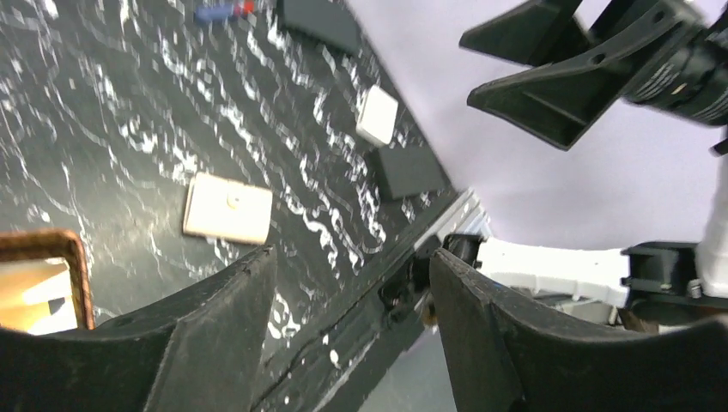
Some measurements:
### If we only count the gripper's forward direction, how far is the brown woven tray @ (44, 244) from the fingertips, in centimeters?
11.7 cm

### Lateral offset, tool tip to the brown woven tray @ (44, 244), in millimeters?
298 mm left

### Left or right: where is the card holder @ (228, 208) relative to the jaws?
Left

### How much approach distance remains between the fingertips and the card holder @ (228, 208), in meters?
0.231 m

